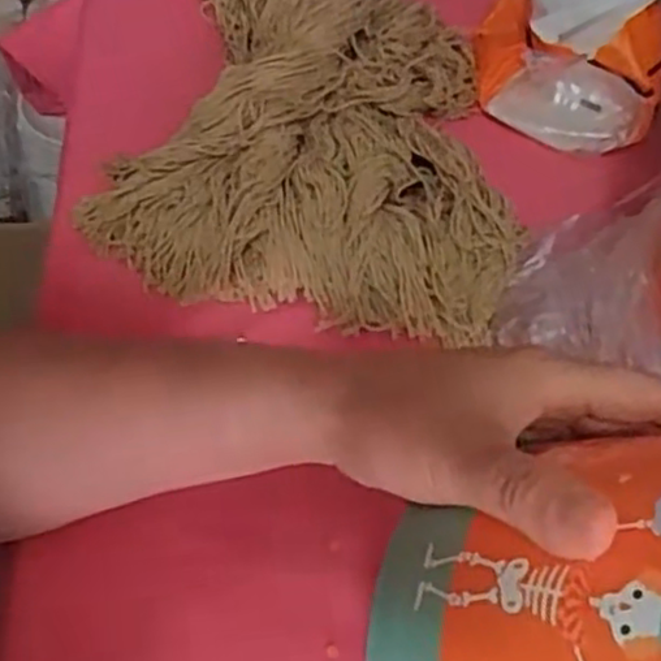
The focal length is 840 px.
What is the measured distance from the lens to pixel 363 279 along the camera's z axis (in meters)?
0.460

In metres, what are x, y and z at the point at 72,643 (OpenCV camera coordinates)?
(-0.103, 0.123, 0.334)

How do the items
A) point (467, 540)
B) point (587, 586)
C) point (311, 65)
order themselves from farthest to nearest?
point (311, 65)
point (467, 540)
point (587, 586)

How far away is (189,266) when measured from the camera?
454 mm

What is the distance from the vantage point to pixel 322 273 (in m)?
0.459

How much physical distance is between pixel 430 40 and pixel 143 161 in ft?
0.775

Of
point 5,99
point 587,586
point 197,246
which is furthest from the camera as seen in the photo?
point 5,99

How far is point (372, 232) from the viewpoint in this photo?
1.500 ft

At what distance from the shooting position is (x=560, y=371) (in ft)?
0.926

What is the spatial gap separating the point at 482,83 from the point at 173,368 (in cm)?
38.6

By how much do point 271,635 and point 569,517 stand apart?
0.593ft

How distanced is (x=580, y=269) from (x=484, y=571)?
24.8 cm

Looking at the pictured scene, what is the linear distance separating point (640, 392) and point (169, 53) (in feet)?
1.564

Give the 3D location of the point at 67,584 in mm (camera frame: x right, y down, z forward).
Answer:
(-108, 103, 340)

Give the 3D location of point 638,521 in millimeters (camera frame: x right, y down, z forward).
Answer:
(77, 47, 224)

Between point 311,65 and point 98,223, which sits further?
point 311,65

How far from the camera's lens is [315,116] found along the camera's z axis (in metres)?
0.497

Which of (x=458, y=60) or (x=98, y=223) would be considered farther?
(x=458, y=60)

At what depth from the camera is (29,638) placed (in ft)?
1.084

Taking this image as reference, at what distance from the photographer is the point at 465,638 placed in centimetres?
23.7

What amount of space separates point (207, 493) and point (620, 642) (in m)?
0.210

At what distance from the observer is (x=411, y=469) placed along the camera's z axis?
0.863ft

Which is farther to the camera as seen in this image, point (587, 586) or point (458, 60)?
point (458, 60)
